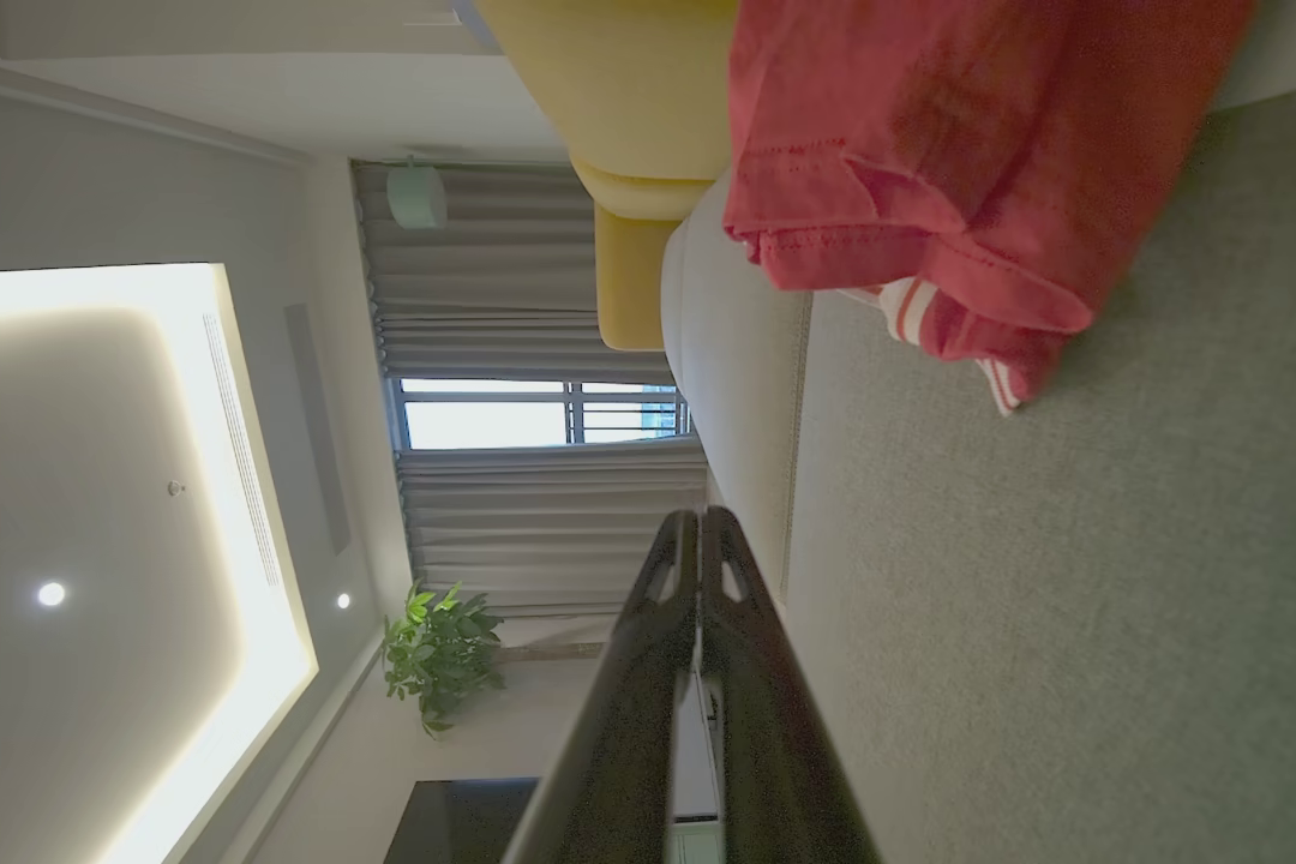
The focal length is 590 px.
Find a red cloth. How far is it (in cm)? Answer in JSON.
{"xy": [957, 157], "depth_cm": 11.1}
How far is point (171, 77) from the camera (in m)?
1.643
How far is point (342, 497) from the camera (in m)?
3.681
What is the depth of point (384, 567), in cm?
390.7
